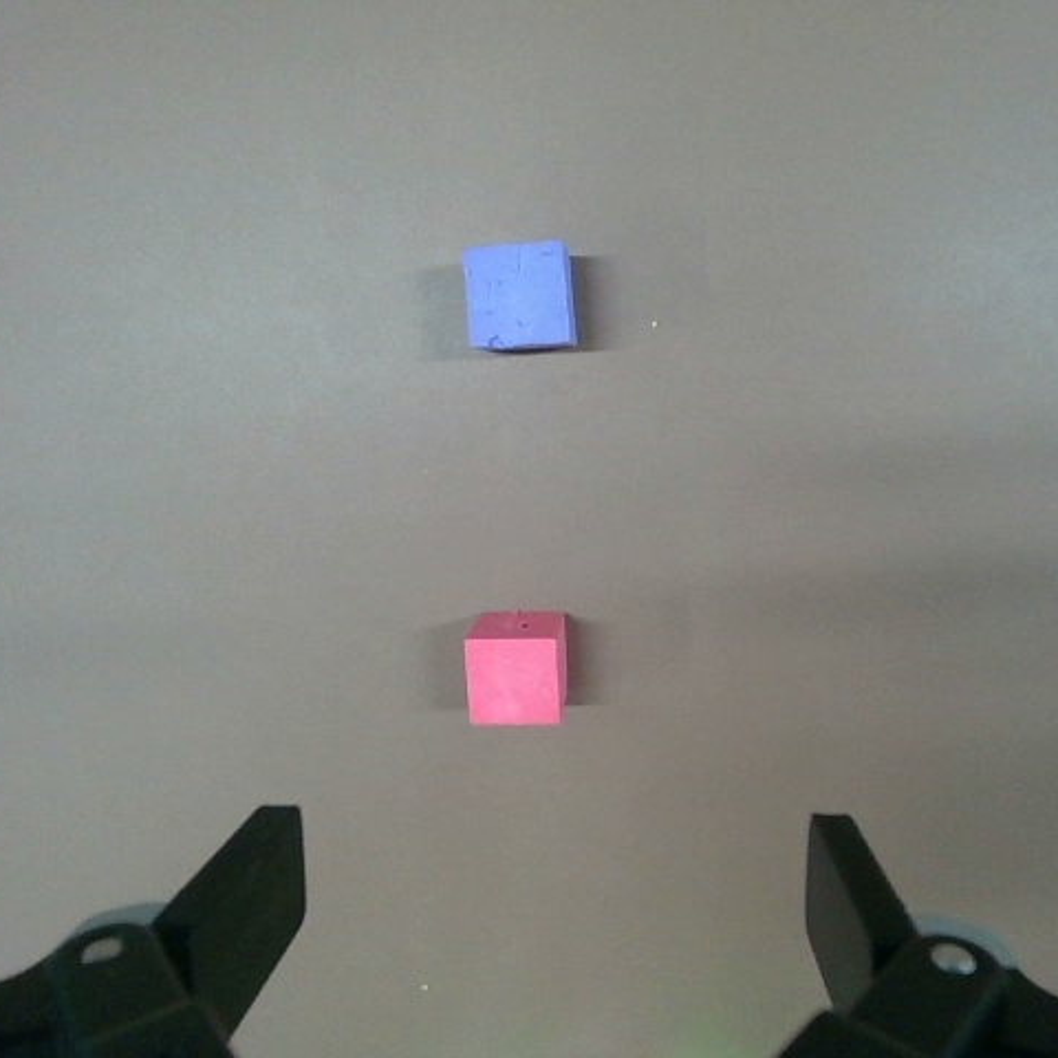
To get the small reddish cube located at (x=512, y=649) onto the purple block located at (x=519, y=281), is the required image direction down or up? up
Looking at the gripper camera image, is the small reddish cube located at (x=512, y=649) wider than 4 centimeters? yes
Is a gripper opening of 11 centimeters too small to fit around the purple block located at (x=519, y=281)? no
